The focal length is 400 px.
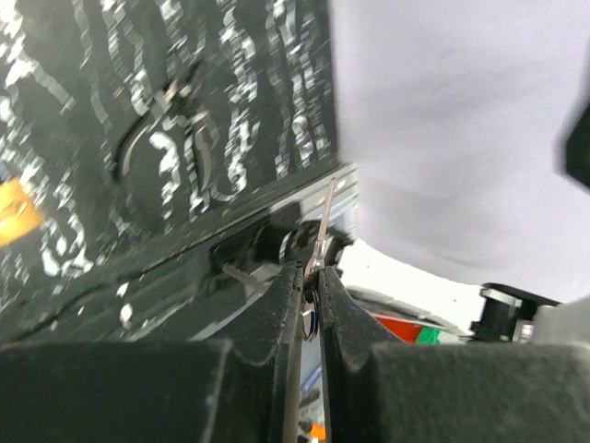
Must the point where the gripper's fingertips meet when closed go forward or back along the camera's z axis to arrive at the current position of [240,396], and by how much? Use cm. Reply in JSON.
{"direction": "back", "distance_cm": 10.8}

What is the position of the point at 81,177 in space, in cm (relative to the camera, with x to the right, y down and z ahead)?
(-20.7, -4.2, 39.7)

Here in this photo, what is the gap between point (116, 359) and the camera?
3.4cm

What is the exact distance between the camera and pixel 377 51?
677 mm

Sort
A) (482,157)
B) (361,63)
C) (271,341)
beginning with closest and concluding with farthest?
1. (271,341)
2. (482,157)
3. (361,63)

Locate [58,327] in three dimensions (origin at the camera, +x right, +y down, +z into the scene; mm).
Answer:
(-235, 105, 405)

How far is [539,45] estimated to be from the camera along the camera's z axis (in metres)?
0.535

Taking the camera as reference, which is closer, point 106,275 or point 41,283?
point 41,283

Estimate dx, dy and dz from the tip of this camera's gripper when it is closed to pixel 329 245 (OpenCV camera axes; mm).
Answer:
(40, 13, 370)

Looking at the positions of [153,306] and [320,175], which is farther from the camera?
[320,175]

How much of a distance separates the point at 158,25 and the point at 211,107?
0.356 ft

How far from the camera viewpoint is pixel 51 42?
357mm

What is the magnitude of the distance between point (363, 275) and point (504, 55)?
1.262 ft

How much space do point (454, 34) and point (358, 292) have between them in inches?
16.47

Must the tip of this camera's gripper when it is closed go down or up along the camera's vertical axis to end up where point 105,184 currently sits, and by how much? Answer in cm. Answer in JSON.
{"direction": "up", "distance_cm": 5.7}

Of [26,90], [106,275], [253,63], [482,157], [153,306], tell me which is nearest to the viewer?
[26,90]

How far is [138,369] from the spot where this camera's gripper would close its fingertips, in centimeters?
11.8

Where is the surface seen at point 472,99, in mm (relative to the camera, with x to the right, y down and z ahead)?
(281, -193, 615)

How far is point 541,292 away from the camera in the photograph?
0.663 meters

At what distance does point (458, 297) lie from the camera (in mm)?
493

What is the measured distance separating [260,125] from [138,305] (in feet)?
0.962

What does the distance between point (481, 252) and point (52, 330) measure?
654mm

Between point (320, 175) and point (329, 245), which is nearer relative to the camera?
point (329, 245)

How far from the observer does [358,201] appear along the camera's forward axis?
0.832 metres

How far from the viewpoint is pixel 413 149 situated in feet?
2.320

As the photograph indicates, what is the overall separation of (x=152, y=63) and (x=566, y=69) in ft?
1.758

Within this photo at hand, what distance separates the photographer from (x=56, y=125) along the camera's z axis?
1.219 ft
